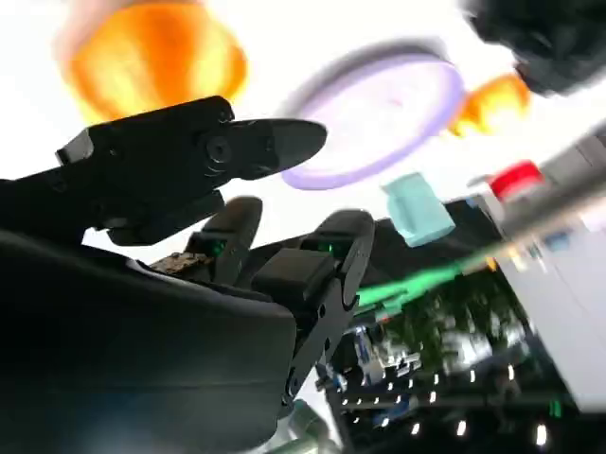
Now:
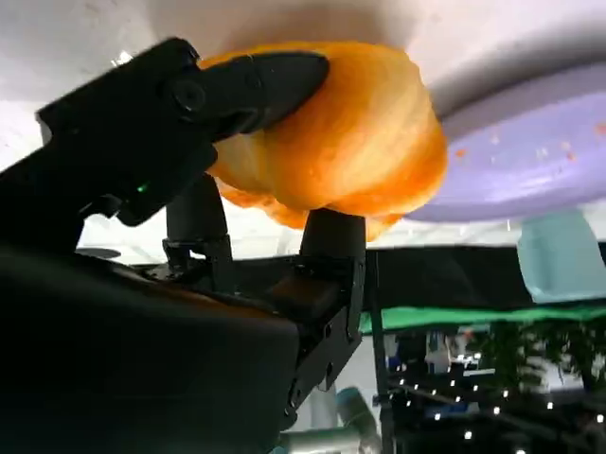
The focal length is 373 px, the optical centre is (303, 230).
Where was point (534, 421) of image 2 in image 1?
[464, 395]
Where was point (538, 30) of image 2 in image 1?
[338, 45]
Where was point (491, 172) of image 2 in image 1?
[347, 144]
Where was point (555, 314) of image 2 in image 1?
[440, 275]
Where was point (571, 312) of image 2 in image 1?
[450, 269]
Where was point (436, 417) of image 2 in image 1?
[384, 423]
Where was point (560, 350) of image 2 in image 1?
[465, 323]
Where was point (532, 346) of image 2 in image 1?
[444, 326]
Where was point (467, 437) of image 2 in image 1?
[414, 432]
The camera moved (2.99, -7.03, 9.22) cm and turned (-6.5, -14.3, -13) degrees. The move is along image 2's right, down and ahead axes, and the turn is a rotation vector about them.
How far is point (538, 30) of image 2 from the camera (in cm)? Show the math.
Same point in image 1: (338, 45)
Lens distortion: small
With the camera's turn undone = (338, 45) rotated by (6.5, 14.3, 13) degrees = (495, -1)
Shift in x = 495 − 538 = -43 px
Pixels from centre = 495 − 303 = 192 px
Depth = (focal length × move right − pixels from centre × move ahead) / shift = (373 × 2.99 − 192 × 9.22) / (-43) = (1115.27 − 1770.24) / (-43) = -654.97 / (-43) = 15.2 cm
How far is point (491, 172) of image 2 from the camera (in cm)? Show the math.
Same point in image 1: (347, 144)
Lens distortion: small
With the camera's turn undone = (347, 144) rotated by (6.5, 14.3, 13) degrees = (475, 115)
Shift in y = 115 − 172 = -57 px
Pixels from centre = 115 − 230 = -115 px
Depth = (focal length × move down − pixels from centre × move ahead) / shift = (373 × (-7.03) − (-115) × 9.22) / (-57) = (-2622.19 − (-1060.3)) / (-57) = -1561.89 / (-57) = 27.4 cm
